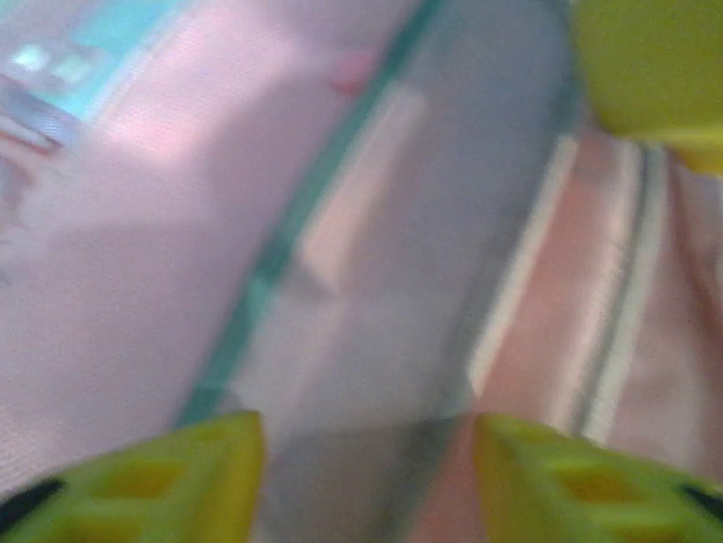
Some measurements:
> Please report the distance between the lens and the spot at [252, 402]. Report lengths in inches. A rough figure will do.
Close to 4 in.
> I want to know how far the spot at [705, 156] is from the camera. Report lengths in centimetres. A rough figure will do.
9 cm or so.
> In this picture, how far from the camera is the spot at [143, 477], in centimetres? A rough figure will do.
Roughly 7 cm from the viewpoint.
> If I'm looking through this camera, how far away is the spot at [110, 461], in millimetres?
69 mm or so.
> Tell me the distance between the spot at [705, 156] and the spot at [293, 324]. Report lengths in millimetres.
Somewhere around 97 mm.
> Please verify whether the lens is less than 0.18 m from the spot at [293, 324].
Yep.
